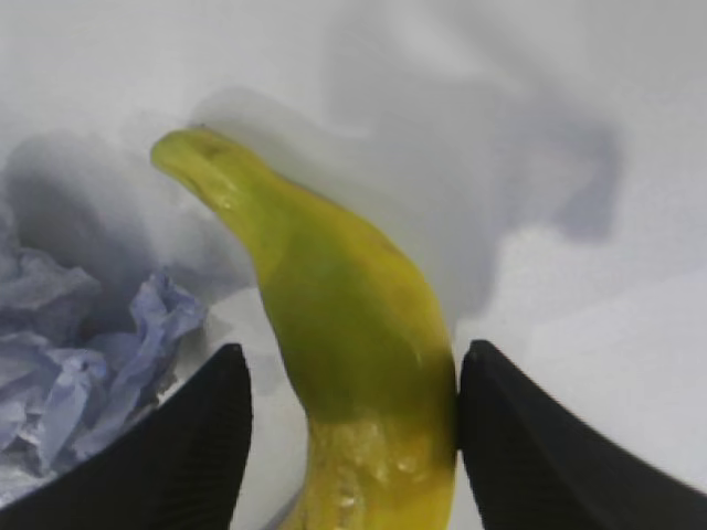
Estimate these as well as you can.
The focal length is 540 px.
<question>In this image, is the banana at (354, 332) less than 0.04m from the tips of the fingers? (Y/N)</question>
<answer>Y</answer>
